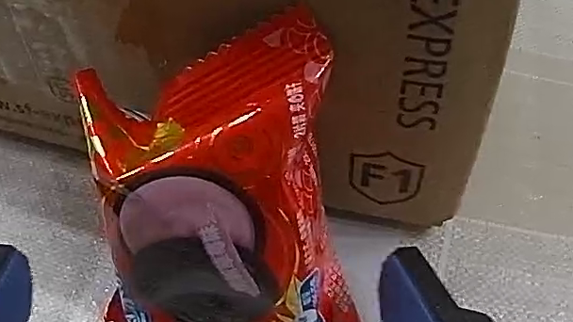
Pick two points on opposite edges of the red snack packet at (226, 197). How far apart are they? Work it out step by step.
Real size: about 4.4 cm
Edge pixels: (103, 212), (319, 187)
Size in the image = sqrt((319 - 103)^2 + (212 - 187)^2) = 217 px
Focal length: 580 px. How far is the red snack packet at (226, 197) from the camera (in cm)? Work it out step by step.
Depth = focal length * real size / size in the image = 580 * 4.4 / 217 = 11.8 cm
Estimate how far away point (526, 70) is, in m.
0.182
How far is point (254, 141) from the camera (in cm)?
10.3
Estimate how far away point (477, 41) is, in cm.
9.5
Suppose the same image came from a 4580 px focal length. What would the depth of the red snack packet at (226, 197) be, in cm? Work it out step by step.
Depth = focal length * real size / size in the image = 4580 * 4.4 / 217 = 92.9 cm
